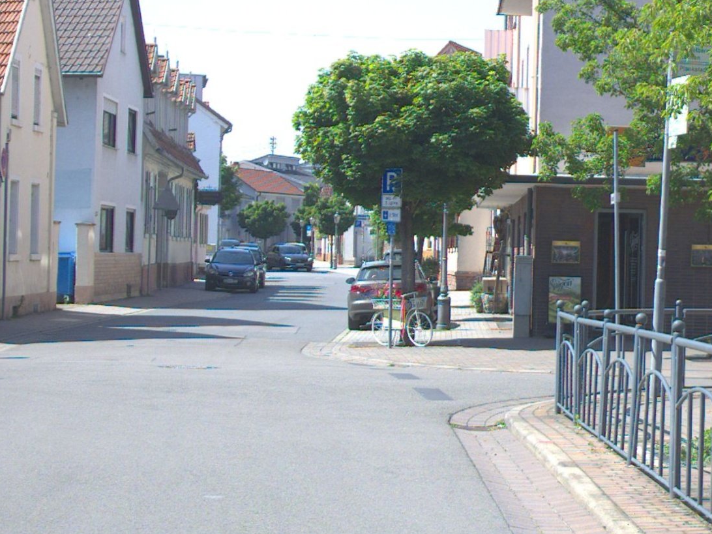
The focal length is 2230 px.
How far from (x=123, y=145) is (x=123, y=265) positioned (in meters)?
3.19

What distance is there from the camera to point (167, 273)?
2661 inches

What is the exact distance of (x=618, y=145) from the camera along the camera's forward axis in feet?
112

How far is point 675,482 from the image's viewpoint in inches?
524

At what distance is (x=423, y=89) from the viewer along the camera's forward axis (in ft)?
123

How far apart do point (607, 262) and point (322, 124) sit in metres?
5.89

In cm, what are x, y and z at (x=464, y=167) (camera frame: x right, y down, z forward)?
(183, -167, 3761)

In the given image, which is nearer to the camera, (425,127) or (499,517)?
(499,517)

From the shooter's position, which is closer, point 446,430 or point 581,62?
point 446,430

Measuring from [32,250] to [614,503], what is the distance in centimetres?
3549

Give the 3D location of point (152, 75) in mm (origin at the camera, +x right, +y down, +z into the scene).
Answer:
(-5745, -5374, 63407)

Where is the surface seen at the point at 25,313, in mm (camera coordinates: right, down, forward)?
(-6679, 937, 45436)

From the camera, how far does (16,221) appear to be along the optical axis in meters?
44.9

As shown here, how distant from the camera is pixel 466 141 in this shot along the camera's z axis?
37040 mm

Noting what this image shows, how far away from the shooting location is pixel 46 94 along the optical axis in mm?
47962

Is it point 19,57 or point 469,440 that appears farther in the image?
point 19,57

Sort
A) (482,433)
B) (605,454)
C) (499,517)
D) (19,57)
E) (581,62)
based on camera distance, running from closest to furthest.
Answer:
(499,517) < (605,454) < (482,433) < (581,62) < (19,57)

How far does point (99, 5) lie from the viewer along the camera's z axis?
198ft

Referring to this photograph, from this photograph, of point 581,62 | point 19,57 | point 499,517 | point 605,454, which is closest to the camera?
point 499,517

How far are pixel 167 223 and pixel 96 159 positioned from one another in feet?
36.8

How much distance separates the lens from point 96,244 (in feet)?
189

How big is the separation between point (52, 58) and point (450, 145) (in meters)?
14.0

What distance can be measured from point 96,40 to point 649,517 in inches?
1891
